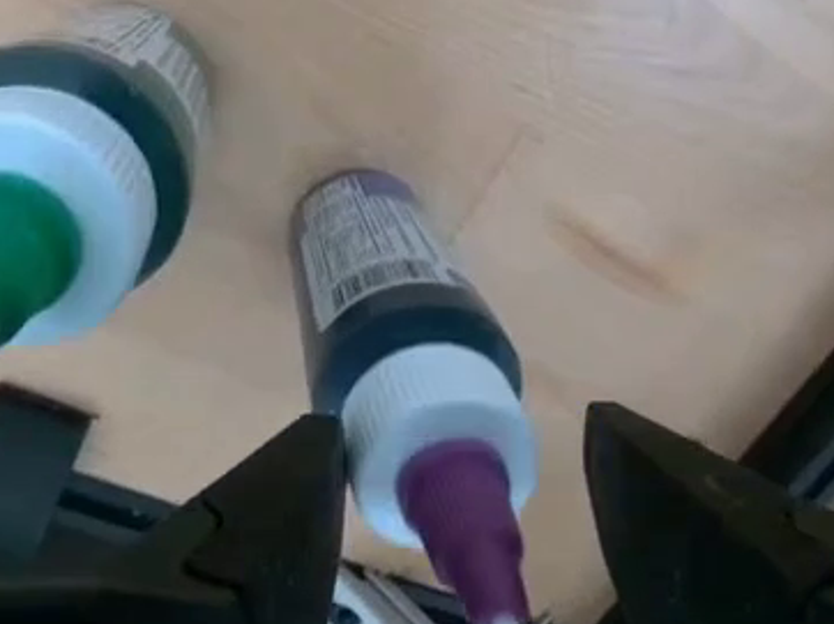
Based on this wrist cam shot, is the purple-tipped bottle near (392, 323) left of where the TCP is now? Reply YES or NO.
YES.

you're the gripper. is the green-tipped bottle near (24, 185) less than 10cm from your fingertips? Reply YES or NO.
YES.

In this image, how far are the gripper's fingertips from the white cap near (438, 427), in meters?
Around 0.019m.

